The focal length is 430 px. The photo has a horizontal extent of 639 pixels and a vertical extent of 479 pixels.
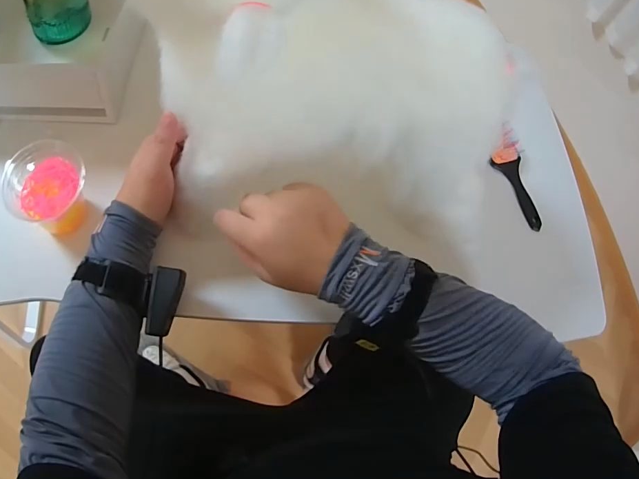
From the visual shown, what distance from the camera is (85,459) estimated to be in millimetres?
279

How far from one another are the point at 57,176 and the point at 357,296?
0.33 m

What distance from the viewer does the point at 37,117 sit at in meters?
0.46

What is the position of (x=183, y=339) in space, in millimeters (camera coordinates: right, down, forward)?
(-380, 294, 1149)

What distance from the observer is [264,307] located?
0.46 m

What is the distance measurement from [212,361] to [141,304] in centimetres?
81.6

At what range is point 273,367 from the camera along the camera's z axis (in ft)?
3.79

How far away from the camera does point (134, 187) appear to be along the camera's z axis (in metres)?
0.38

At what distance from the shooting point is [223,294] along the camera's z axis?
458 millimetres

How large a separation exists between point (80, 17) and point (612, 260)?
196.9cm

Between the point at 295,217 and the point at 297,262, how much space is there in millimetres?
38

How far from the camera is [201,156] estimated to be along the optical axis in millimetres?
372

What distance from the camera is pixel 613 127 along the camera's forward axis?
4.764 feet

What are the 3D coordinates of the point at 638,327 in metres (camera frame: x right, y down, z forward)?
(1.394, 0.430, 1.447)

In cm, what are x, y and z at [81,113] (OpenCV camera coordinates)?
(-30.7, -15.8, 46.9)

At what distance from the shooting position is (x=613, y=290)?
4.993 feet

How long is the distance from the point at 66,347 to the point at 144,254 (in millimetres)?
128
